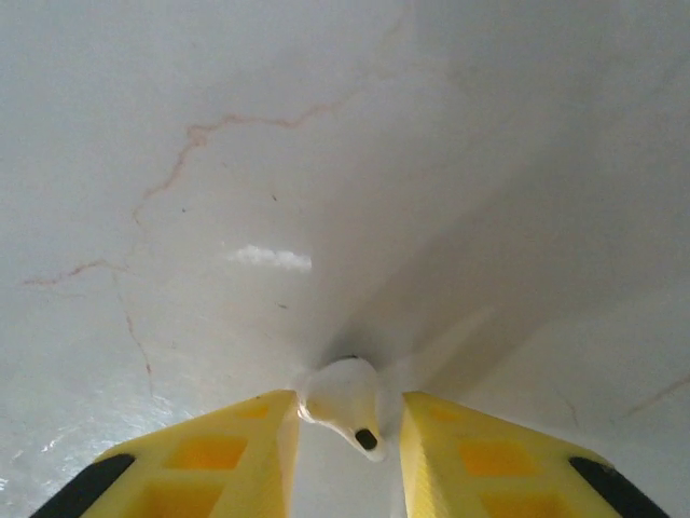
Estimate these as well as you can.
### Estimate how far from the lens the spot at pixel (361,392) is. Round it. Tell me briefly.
The camera is 10 centimetres from the spot at pixel (361,392).

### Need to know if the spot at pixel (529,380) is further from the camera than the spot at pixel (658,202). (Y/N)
Y

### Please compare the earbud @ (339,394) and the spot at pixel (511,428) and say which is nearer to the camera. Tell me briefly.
That would be the spot at pixel (511,428).

